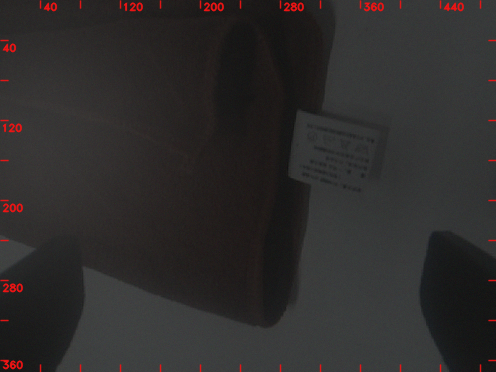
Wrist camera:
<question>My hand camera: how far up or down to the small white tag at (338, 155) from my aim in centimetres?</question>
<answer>Roughly 0.7cm up.</answer>
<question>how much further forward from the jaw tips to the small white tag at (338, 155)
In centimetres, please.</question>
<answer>5.7cm forward.</answer>
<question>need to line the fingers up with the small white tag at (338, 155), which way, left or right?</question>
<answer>Confirmed: right.</answer>
